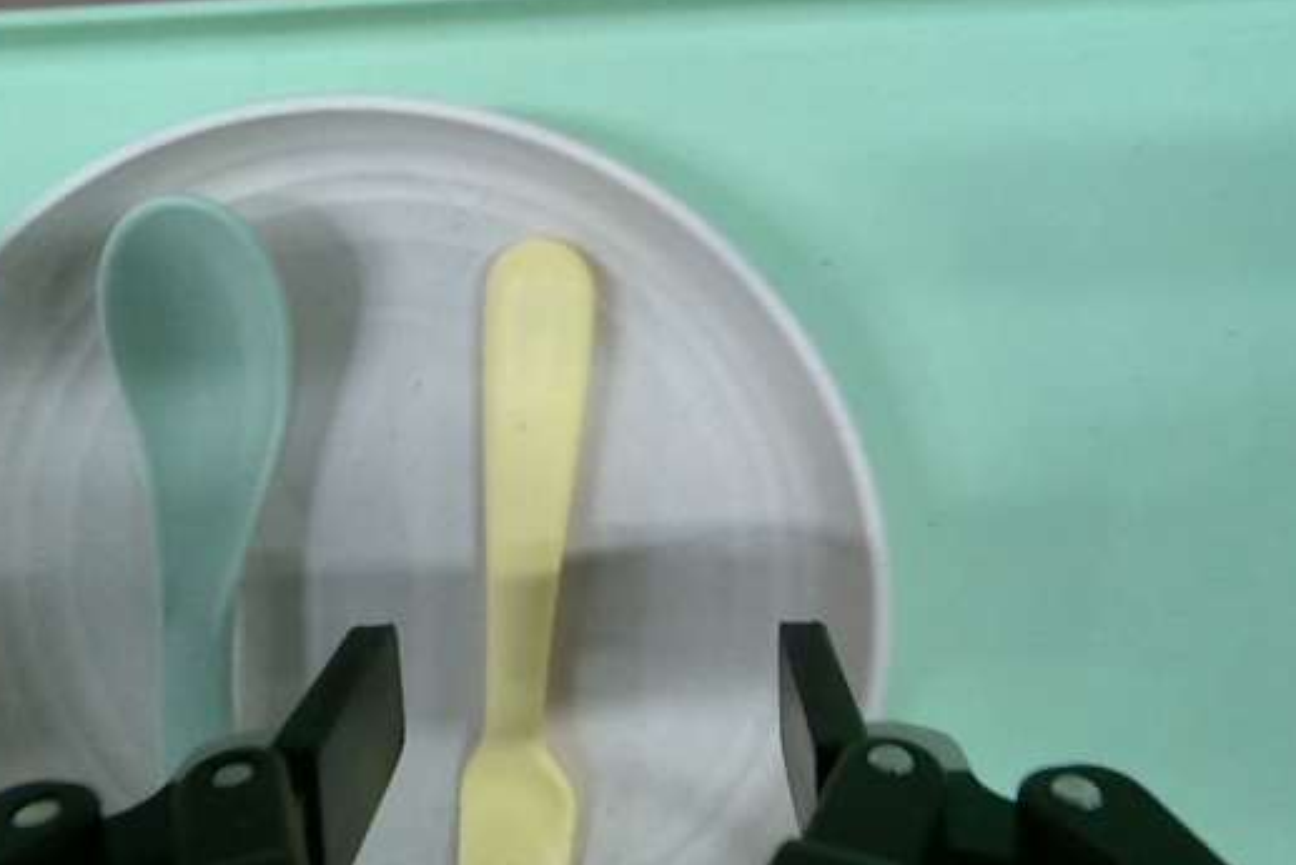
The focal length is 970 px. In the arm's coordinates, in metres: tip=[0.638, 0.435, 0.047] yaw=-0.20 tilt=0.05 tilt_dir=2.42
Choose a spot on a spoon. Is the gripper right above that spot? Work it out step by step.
Spoon: at (186, 287)
Spot straight below the gripper: (608, 572)
Offset right in the image: about -0.080 m
Offset up in the image: about 0.062 m
Image right, in the arm's axes = (cos(yaw), sin(yaw)) = (cos(-0.20), sin(-0.20)) = (0.980, -0.199)
Image up, in the arm's axes = (-sin(yaw), cos(yaw)) = (0.199, 0.980)
Move = offset right * image right + offset up * image up = -0.080 * (0.980, -0.199) + 0.062 * (0.199, 0.980) = (-0.066, 0.077) m
New position = tip + move = (0.638, 0.435) + (-0.066, 0.077) = (0.572, 0.512) m
Length of the move = sqrt((-0.066)^2 + 0.077^2) = 0.101 m
Lined up (within 0.02 m)? 0.101 >= 0.02, so no
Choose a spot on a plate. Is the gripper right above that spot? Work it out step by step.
Plate: at (728, 517)
Spot straight below the gripper: (608, 572)
Offset right in the image: about 0.025 m
Offset up in the image: about 0.011 m
Image right, in the arm's axes = (cos(yaw), sin(yaw)) = (cos(-0.20), sin(-0.20)) = (0.980, -0.199)
Image up, in the arm's axes = (-sin(yaw), cos(yaw)) = (0.199, 0.980)
Move = offset right * image right + offset up * image up = 0.025 * (0.980, -0.199) + 0.011 * (0.199, 0.980) = (0.027, 0.006) m
New position = tip + move = (0.638, 0.435) + (0.027, 0.006) = (0.665, 0.441) m
Length of the move = sqrt(0.027^2 + 0.006^2) = 0.028 m
Lined up (within 0.02 m)? 0.028 >= 0.02, so no
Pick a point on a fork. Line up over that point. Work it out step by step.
Fork: at (515, 808)
Spot straight below the gripper: (608, 572)
Offset right in the image: about -0.021 m
Offset up in the image: about -0.049 m
Image right, in the arm's axes = (cos(yaw), sin(yaw)) = (cos(-0.20), sin(-0.20)) = (0.980, -0.199)
Image up, in the arm's axes = (-sin(yaw), cos(yaw)) = (0.199, 0.980)
Move = offset right * image right + offset up * image up = -0.021 * (0.980, -0.199) + (-0.049) * (0.199, 0.980) = (-0.030, -0.044) m
New position = tip + move = (0.638, 0.435) + (-0.030, -0.044) = (0.608, 0.391) m
Length of the move = sqrt((-0.030)^2 + (-0.044)^2) = 0.053 m
Lined up before moving (within 0.02 m)? 0.053 >= 0.02, so no
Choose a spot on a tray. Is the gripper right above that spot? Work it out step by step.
Tray: at (1094, 216)
Spot straight below the gripper: (608, 572)
Offset right in the image: about 0.101 m
Offset up in the image: about 0.074 m
Image right, in the arm's axes = (cos(yaw), sin(yaw)) = (cos(-0.20), sin(-0.20)) = (0.980, -0.199)
Image up, in the arm's axes = (-sin(yaw), cos(yaw)) = (0.199, 0.980)
Move = offset right * image right + offset up * image up = 0.101 * (0.980, -0.199) + 0.074 * (0.199, 0.980) = (0.114, 0.052) m
New position = tip + move = (0.638, 0.435) + (0.114, 0.052) = (0.752, 0.487) m
Length of the move = sqrt(0.114^2 + 0.052^2) = 0.125 m
Lined up (within 0.02 m)? 0.125 >= 0.02, so no
